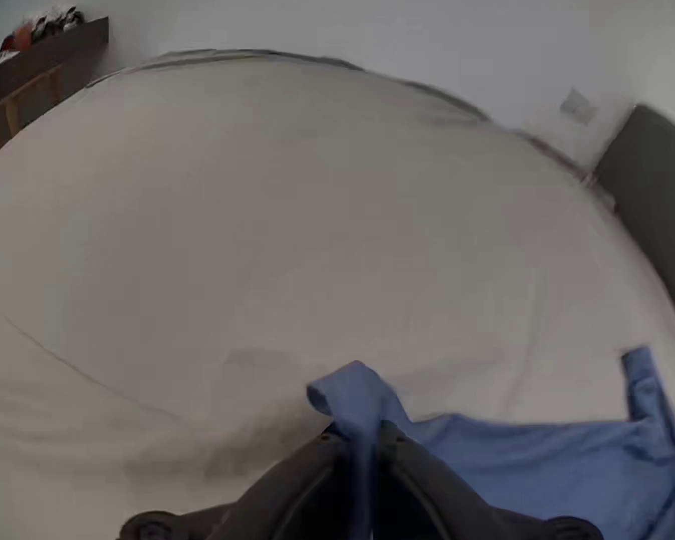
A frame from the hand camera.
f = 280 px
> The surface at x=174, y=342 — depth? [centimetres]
~17.9 centimetres
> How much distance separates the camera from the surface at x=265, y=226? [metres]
~0.274 metres
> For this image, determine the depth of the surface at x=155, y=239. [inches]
~9.2 inches
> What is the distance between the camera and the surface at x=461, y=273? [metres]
~0.294 metres
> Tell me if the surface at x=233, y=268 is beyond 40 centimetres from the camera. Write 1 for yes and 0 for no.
0
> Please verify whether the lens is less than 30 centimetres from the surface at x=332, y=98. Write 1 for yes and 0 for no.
0
